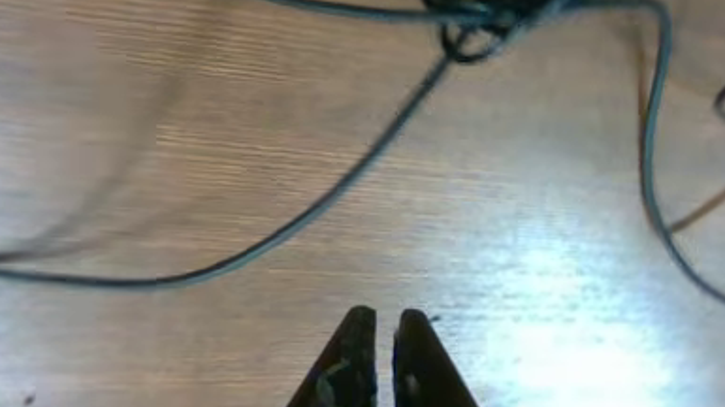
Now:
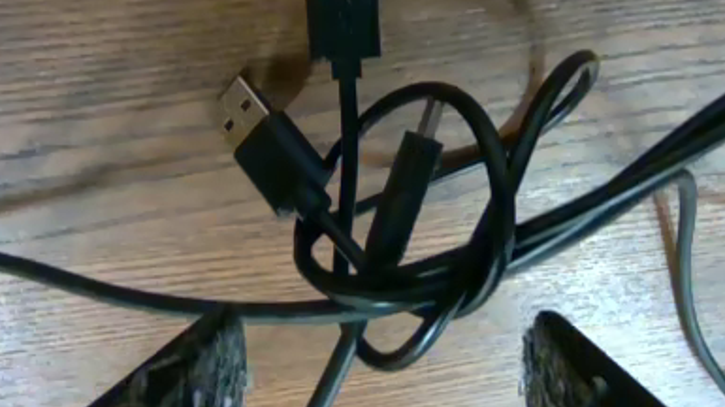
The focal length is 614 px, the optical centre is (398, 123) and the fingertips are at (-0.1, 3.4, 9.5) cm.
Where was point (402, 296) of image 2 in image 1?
[497, 5]
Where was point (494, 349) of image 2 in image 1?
[507, 161]
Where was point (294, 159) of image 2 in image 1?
out of view
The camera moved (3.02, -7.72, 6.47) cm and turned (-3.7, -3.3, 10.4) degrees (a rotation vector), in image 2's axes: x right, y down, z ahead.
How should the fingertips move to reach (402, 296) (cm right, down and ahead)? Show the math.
Same point in image 1: (497, 5)
Lens distortion: small
With the camera's turn undone = (497, 5) rotated by (3.7, 3.3, -10.4) degrees = (508, -58)
Disparity in y = -58 - 296 = -354 px
Pixels from centre = -58 - 123 = -181 px
Depth = (focal length * move down - pixels from centre * move ahead) / disparity = (614 * (-7.72) - (-181) * 6.47) / (-354) = (-4740.08 - (-1171.07)) / (-354) = -3569.01 / (-354) = 10.1 cm
Right of the camera = (x - centre x) * depth / focal length = (402 - 398) * 10.1 / 614 = 0.1 cm
Down from the camera = (y - centre y) * depth / focal length = (296 - 123) * 10.1 / 614 = 2.8 cm
Offset = (right, down, depth) - fingertips = (0.1, 2.8, 10.1) - (-0.1, 3.4, 9.5) = (0.2, -0.6, 0.6) cm
Between the fingers? maybe
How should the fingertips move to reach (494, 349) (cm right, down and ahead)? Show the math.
Same point in image 1: (507, 161)
Lens distortion: small
With the camera's turn undone = (507, 161) rotated by (3.7, 3.3, -10.4) degrees = (545, 98)
Disparity in y = 98 - 349 = -251 px
Pixels from centre = 98 - 123 = -25 px
Depth = (focal length * move down - pixels from centre * move ahead) / disparity = (614 * (-7.72) - (-25) * 6.47) / (-251) = (-4740.08 - (-161.75)) / (-251) = -4578.33 / (-251) = 18.2 cm
Right of the camera = (x - centre x) * depth / focal length = (494 - 398) * 18.2 / 614 = 2.8 cm
Down from the camera = (y - centre y) * depth / focal length = (349 - 123) * 18.2 / 614 = 6.7 cm
Offset = (right, down, depth) - fingertips = (2.8, 6.7, 18.2) - (-0.1, 3.4, 9.5) = (2.9, 3.3, 8.7) cm
Between the fingers? no
